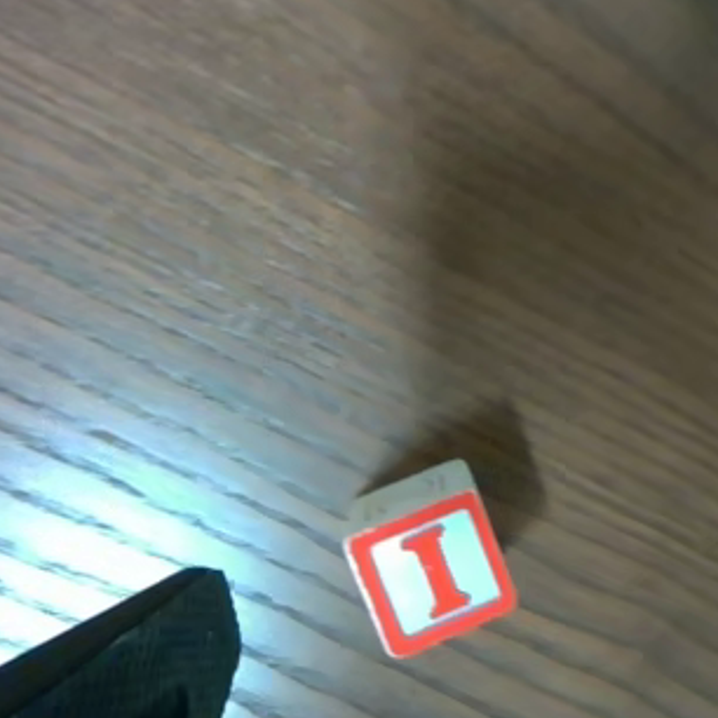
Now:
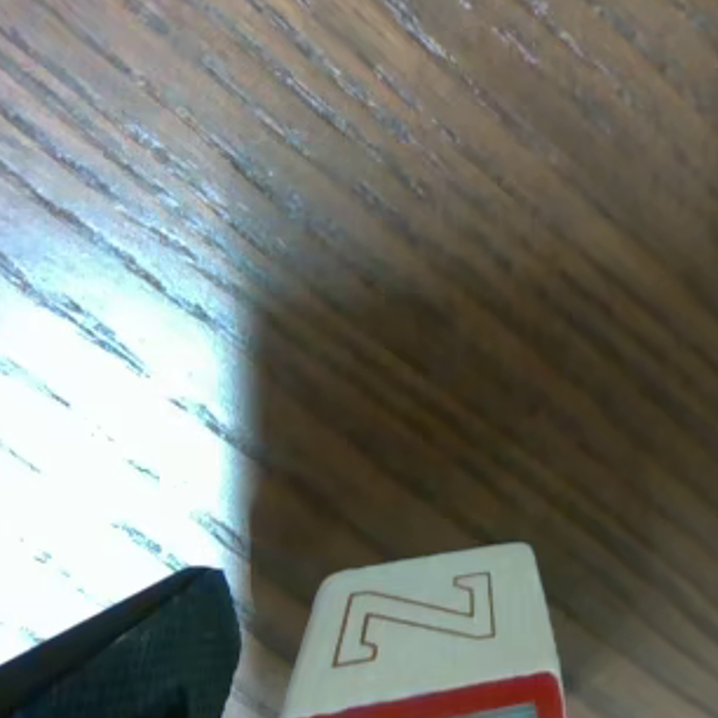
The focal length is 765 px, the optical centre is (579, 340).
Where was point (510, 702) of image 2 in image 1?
[453, 510]
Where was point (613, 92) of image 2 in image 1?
[444, 206]
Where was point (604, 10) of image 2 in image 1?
[429, 167]
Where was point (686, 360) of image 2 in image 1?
[522, 336]
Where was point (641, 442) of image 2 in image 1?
[510, 387]
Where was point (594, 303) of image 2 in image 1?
[463, 317]
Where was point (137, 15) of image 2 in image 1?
[196, 228]
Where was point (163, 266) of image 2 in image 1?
[232, 350]
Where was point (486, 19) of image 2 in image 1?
[370, 187]
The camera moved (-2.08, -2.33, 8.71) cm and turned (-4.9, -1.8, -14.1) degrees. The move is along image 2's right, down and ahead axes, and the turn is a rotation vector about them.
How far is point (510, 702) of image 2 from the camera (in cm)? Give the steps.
Match in image 1: (453, 510)
Lens distortion: small
Without the rotation = (453, 510) rotated by (4.9, 1.8, 14.1) degrees = (450, 410)
Shift in y = 410 - 702 = -292 px
Pixels from centre = 410 - 340 = 70 px
Depth = (focal length × move down - pixels from centre × move ahead) / shift = (765 × (-2.33) - 70 × 8.71) / (-292) = (-1782.45 - 609.7) / (-292) = -2392.15 / (-292) = 8.2 cm
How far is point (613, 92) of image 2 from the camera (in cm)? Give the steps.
Match in image 1: (444, 206)
Lens distortion: small
Without the rotation = (444, 206) rotated by (4.9, 1.8, 14.1) degrees = (511, 112)
Shift in x = 511 - 613 = -102 px
Pixels from centre = 511 - 579 = -68 px
Depth = (focal length × move right - pixels from centre × move ahead) / shift = (765 × (-2.08) - (-68) × 8.71) / (-102) = (-1591.2 - (-592.28)) / (-102) = -998.92 / (-102) = 9.8 cm
